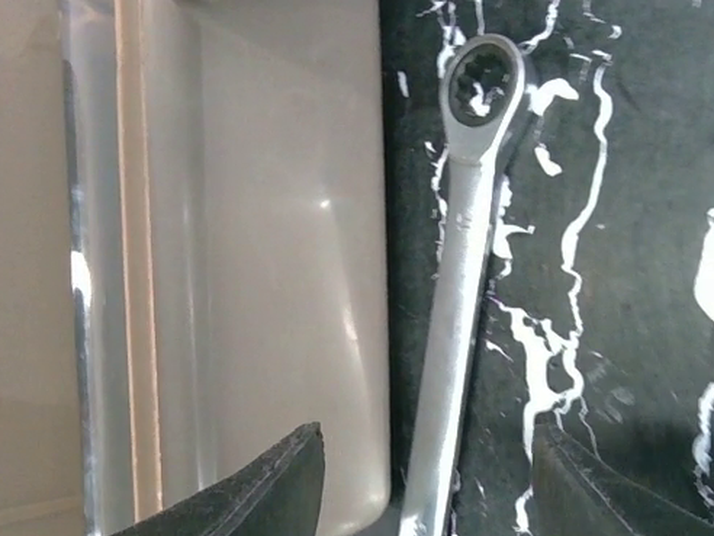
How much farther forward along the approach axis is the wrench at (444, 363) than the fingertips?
6 cm
